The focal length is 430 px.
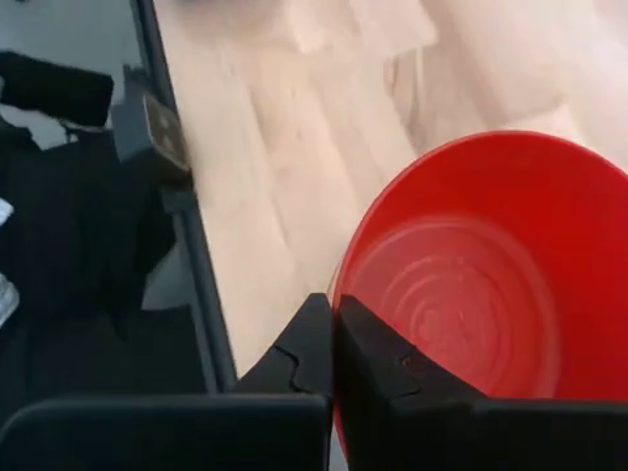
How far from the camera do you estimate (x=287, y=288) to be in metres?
0.28

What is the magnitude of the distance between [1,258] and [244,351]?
375 millimetres

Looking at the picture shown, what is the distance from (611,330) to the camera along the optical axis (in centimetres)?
14.6

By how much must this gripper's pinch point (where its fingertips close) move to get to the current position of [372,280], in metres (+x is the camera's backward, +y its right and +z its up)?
(-0.036, 0.014, 0.004)

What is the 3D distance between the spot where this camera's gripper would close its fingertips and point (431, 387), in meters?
0.05

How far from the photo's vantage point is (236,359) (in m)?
0.27

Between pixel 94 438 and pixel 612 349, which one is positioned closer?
pixel 94 438

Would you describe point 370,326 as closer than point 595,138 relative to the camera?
Yes

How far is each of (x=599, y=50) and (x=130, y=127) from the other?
0.30 metres

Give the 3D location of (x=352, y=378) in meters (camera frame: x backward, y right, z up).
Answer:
(-0.080, 0.007, -0.027)

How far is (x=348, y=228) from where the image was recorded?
279 millimetres

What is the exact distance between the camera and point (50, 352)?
43.7 centimetres

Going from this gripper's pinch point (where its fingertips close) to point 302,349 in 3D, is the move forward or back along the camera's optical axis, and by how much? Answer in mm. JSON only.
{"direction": "back", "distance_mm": 36}

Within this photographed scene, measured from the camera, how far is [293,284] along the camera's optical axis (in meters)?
0.28

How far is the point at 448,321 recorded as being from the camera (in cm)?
15.0

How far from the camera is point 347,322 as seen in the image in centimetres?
8.7

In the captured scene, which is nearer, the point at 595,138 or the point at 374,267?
the point at 374,267

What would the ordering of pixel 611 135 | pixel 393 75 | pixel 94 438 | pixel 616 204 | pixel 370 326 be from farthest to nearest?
pixel 393 75, pixel 611 135, pixel 616 204, pixel 370 326, pixel 94 438

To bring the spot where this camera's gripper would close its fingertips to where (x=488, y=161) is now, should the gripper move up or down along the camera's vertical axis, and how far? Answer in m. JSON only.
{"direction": "up", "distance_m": 0.042}

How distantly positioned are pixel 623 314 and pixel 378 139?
0.18m

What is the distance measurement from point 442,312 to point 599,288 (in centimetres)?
5.3

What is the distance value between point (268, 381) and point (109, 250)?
45.8cm

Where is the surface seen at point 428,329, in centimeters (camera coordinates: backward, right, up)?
(-14.9, 3.9, -3.2)

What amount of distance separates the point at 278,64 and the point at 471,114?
15.0 cm

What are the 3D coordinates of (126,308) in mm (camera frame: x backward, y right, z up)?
(-438, -197, -76)

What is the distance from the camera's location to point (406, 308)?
14.8 cm

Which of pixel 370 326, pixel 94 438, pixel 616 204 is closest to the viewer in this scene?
pixel 94 438
